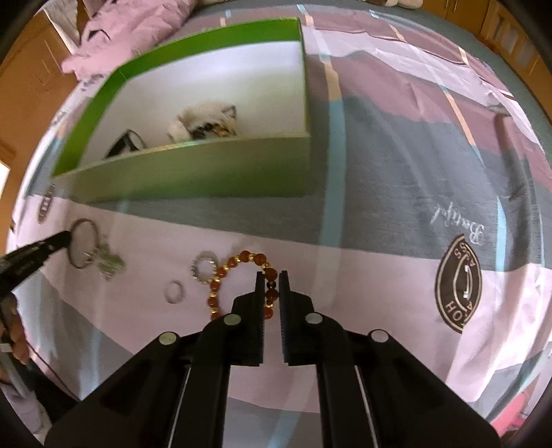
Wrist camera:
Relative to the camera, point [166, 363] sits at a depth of 52 mm.
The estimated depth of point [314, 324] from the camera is 73 mm.
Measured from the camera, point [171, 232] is 172 mm away.
